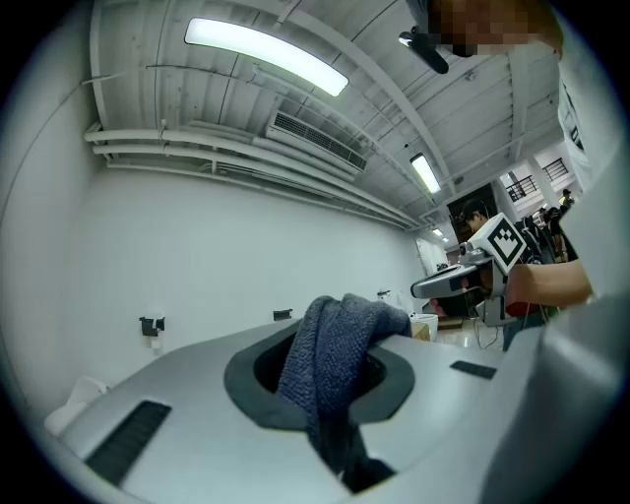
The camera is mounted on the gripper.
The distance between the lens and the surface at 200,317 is 98.1cm.
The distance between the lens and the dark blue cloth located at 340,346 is 6.5cm.
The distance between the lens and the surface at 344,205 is 250.0cm.
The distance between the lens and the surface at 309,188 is 202.8cm.
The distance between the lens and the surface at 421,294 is 20.9cm.
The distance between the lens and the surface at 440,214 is 351.9cm.
